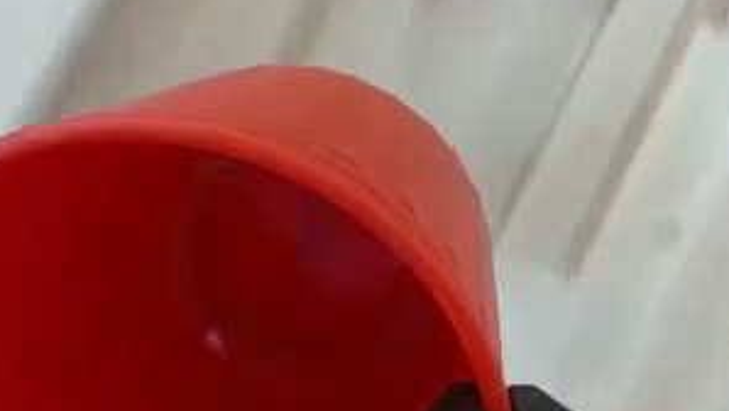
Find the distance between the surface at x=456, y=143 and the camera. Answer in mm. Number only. 385
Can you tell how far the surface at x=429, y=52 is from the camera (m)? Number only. 0.392
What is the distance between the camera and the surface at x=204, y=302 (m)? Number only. 0.175
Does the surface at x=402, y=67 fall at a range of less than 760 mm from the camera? Yep.
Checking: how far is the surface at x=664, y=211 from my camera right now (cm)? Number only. 39.1
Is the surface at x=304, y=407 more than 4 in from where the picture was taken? Yep.
